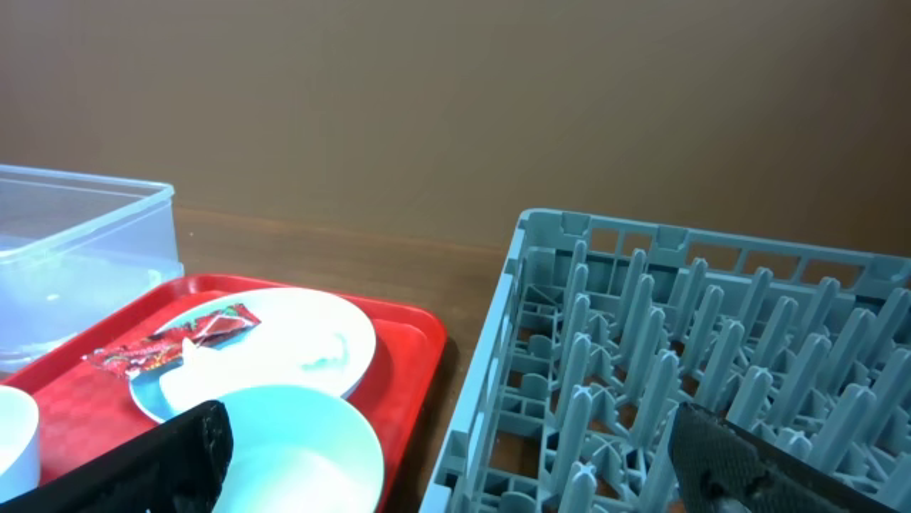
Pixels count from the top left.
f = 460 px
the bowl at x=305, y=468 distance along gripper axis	13 cm
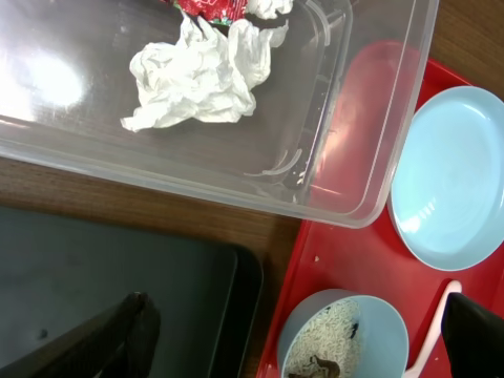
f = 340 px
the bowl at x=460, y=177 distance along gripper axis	26 cm
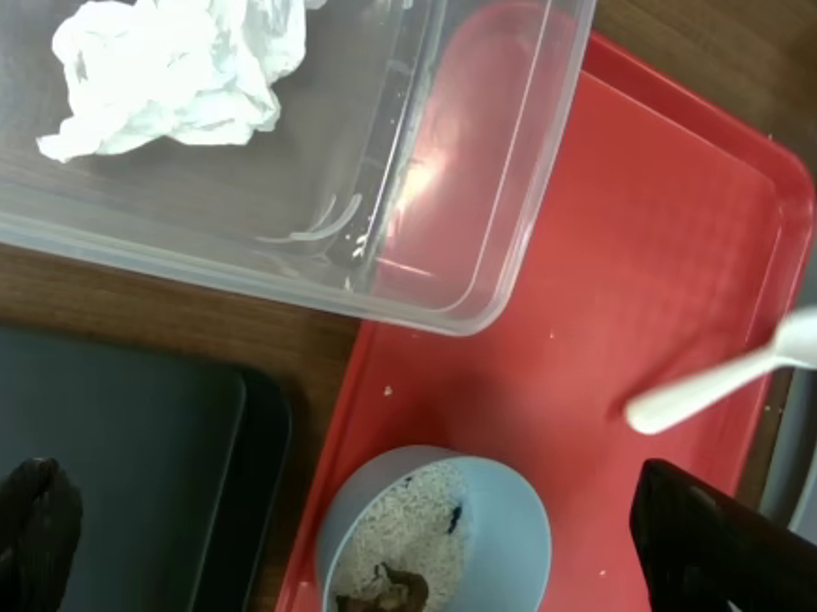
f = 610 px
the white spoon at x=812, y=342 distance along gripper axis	27 cm
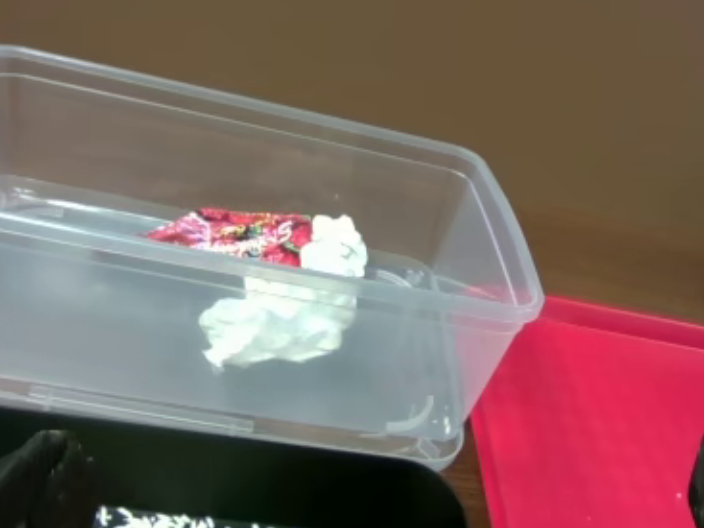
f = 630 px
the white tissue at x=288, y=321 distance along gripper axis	15 cm
